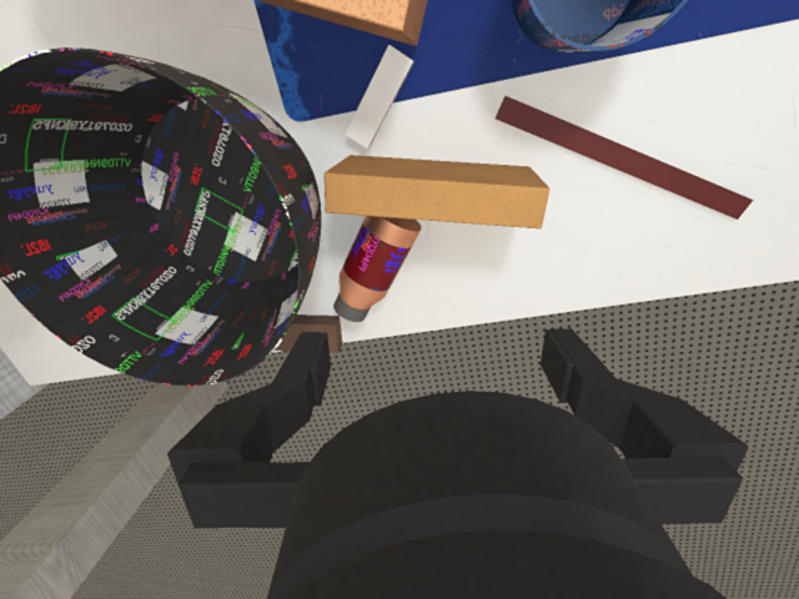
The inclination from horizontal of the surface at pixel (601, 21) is 0°.
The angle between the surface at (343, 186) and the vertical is 90°.
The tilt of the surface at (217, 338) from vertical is 10°.
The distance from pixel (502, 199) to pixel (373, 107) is 5 inches.
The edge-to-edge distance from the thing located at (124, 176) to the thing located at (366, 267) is 1 inch.
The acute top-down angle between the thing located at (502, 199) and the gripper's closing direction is 4°.
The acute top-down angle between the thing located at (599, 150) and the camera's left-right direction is 20°.
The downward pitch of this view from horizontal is 62°.
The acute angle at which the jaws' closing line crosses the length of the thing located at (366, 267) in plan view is 63°.
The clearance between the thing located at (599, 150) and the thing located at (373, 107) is 3 inches.
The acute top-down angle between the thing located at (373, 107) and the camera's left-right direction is 59°.
